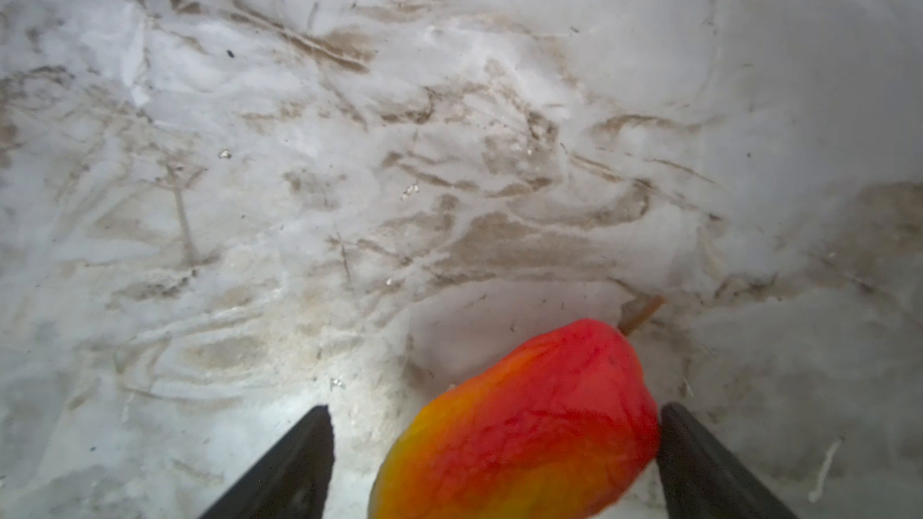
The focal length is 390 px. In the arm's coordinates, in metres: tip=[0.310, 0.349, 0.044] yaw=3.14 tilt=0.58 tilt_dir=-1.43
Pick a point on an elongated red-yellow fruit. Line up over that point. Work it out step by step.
Elongated red-yellow fruit: at (530, 446)
Where the gripper would land: (493, 424)
Offset right in the picture: about 0.009 m
Offset up in the picture: about 0.002 m
Picture right, in the arm's axes = (cos(yaw), sin(yaw)) = (cos(3.14), sin(3.14)) = (-1.000, 0.002)
Picture up, in the arm's axes = (-sin(yaw), cos(yaw)) = (-0.002, -1.000)
Move = offset right * picture right + offset up * picture up = 0.009 * (-1.000, 0.002) + 0.002 * (-0.002, -1.000) = (-0.009, -0.002) m
Target = tip + move = (0.310, 0.349) + (-0.009, -0.002) = (0.301, 0.347) m
Distance to move = sqrt((-0.009)^2 + (-0.002)^2) = 0.009 m
Lined up before moving (within 0.02 m)? 0.009 < 0.02, so yes
